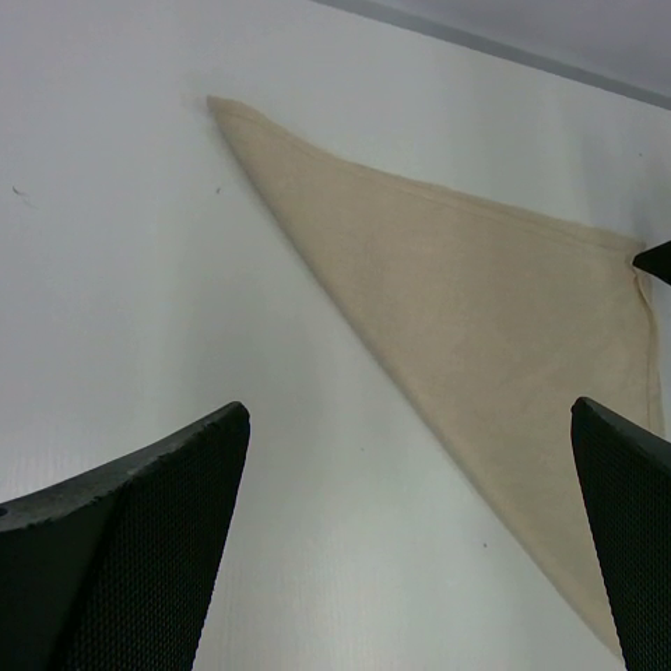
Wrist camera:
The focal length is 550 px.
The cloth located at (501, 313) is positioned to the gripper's right.
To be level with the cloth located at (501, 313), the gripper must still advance 27 cm.
